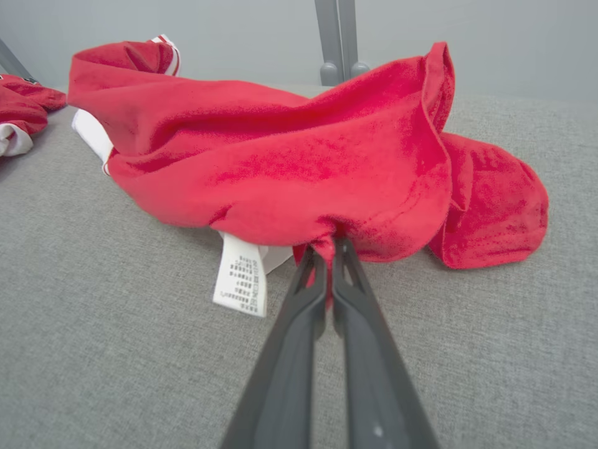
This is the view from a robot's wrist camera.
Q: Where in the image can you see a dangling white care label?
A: column 241, row 278
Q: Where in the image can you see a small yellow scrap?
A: Not in frame.
